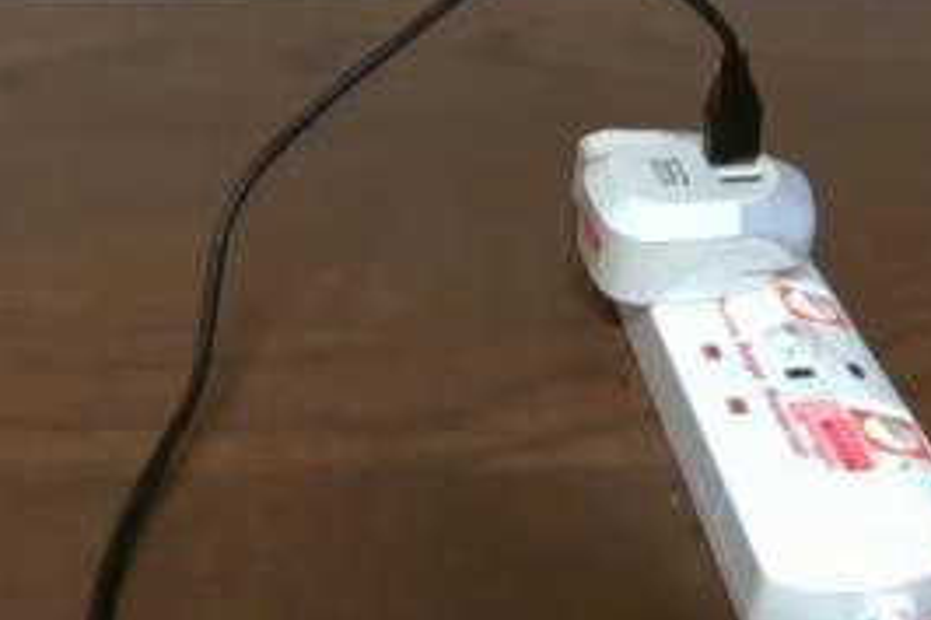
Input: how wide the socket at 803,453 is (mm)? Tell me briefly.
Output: Just about 62 millimetres.
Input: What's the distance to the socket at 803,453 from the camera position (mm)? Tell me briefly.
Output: The socket at 803,453 sits about 288 millimetres away.
